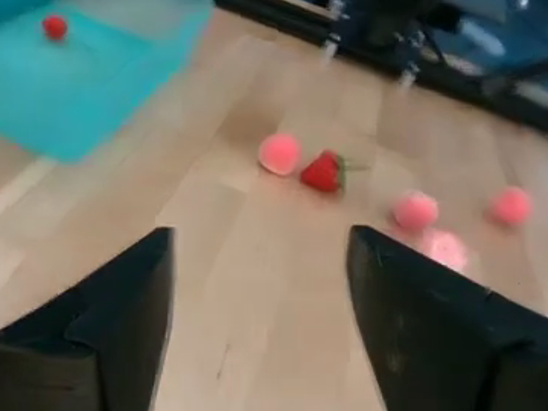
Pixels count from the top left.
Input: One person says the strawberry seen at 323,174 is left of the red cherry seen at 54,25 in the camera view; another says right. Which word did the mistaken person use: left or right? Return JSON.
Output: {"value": "left"}
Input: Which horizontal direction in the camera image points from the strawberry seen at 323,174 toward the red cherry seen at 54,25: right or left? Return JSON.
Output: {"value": "left"}
